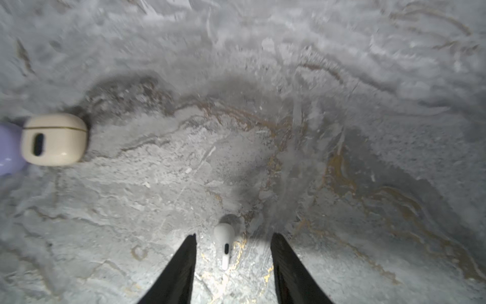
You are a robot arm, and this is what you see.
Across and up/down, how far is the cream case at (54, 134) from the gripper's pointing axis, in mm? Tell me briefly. The gripper should go 152 millimeters left and 31 millimeters up.
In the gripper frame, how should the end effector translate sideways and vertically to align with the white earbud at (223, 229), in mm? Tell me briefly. The gripper should go 7 millimeters left and 31 millimeters down.
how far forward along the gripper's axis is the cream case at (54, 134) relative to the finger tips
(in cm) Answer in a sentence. The remaining forward travel before the fingers are even with the cream case at (54, 134) is 7.5 centimeters.
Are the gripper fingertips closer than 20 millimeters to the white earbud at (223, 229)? no
